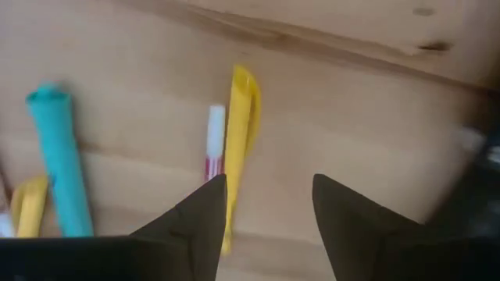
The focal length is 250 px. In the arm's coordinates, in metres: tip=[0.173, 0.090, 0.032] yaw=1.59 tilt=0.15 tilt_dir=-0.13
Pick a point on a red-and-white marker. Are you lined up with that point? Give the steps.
Red-and-white marker: pixel (214, 140)
Going straight down, the gripper lands at: (267, 136)
Gap right in the image ≈ -0.031 m
Gap up in the image ≈ -0.002 m
Image right, in the arm's axes = (cos(yaw), sin(yaw)) = (cos(1.59), sin(1.59)) = (-0.019, 1.000)
Image up, in the arm's axes = (-sin(yaw), cos(yaw)) = (-1.000, -0.019)
Move = gap right × image right + gap up × image up = -0.031 × (-0.019, 1.000) + (-0.002) × (-1.000, -0.019) = (0.003, -0.031) m
Goal = tip + move = (0.173, 0.090) + (0.003, -0.031) = (0.176, 0.059) m
Distance to move = √(0.003² + (-0.031)²) = 0.031 m
Lined up (within 0.02 m)? 0.031 ≥ 0.02, so no
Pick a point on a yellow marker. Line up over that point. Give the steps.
Yellow marker: pixel (240, 133)
Going straight down, the gripper lands at: (267, 136)
Gap right in the image ≈ -0.016 m
Gap up in the image ≈ 0.005 m
Image right, in the arm's axes = (cos(yaw), sin(yaw)) = (cos(1.59), sin(1.59)) = (-0.019, 1.000)
Image up, in the arm's axes = (-sin(yaw), cos(yaw)) = (-1.000, -0.019)
Move = gap right × image right + gap up × image up = -0.016 × (-0.019, 1.000) + 0.005 × (-1.000, -0.019) = (-0.005, -0.016) m
Goal = tip + move = (0.173, 0.090) + (-0.005, -0.016) = (0.168, 0.074) m
Distance to move = √((-0.005)² + (-0.016)²) = 0.017 m
Lined up before moving (within 0.02 m)? 0.017 < 0.02, so yes
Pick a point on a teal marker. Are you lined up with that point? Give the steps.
Teal marker: pixel (59, 156)
Going straight down, the gripper lands at: (267, 136)
Gap right in the image ≈ -0.115 m
Gap up in the image ≈ -0.006 m
Image right, in the arm's axes = (cos(yaw), sin(yaw)) = (cos(1.59), sin(1.59)) = (-0.019, 1.000)
Image up, in the arm's axes = (-sin(yaw), cos(yaw)) = (-1.000, -0.019)
Move = gap right × image right + gap up × image up = -0.115 × (-0.019, 1.000) + (-0.006) × (-1.000, -0.019) = (0.008, -0.115) m
Goal = tip + move = (0.173, 0.090) + (0.008, -0.115) = (0.181, -0.025) m
Distance to move = √(0.008² + (-0.115)²) = 0.115 m
Lined up (within 0.02 m)? 0.115 ≥ 0.02, so no
